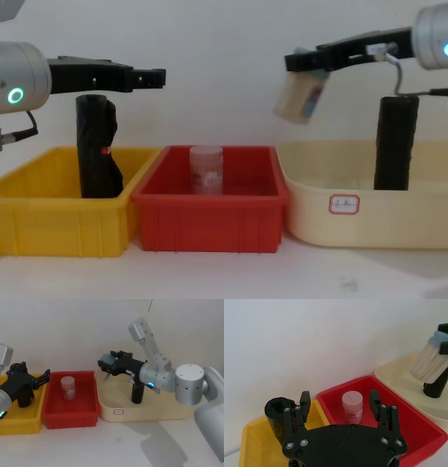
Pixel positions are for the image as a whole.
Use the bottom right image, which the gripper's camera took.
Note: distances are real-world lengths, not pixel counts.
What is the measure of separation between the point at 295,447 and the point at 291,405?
0.13m

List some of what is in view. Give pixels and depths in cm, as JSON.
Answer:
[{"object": "pink-lidded jar", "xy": [352, 406], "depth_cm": 32.2}]

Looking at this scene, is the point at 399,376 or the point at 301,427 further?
the point at 399,376

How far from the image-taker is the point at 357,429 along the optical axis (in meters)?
0.12

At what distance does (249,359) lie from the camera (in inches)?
10.01

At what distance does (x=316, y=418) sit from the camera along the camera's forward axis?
380mm

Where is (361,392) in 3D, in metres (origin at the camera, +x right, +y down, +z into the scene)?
(0.082, 0.029, 0.436)

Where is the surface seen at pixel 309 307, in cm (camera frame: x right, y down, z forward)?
(-5.1, -14.8, 26.4)

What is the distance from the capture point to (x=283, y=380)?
1.007ft

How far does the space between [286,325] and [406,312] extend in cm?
32.4

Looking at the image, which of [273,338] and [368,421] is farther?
[368,421]

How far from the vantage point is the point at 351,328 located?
1.092ft

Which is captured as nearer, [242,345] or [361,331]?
[242,345]

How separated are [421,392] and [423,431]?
21.2cm

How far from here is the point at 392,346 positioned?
1.406 ft

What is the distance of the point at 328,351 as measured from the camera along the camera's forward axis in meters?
0.33

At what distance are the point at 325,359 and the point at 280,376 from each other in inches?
4.37

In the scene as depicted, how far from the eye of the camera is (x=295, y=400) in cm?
35.4
